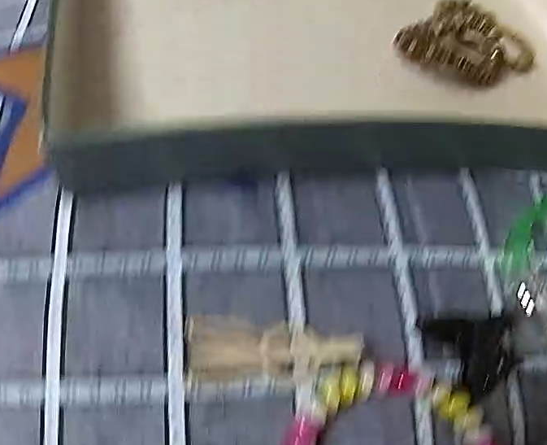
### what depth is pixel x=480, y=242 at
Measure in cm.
I'd estimate 18.8 centimeters.

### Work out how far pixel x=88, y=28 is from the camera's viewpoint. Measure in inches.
8.5 inches, roughly.

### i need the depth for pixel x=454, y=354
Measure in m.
Somewhere near 0.162 meters.

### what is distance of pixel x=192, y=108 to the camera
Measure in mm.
The camera is 196 millimeters from pixel x=192, y=108.

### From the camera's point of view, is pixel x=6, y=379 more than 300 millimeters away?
No.

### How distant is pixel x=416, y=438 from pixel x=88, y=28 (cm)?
Somewhere around 22.1 centimeters.

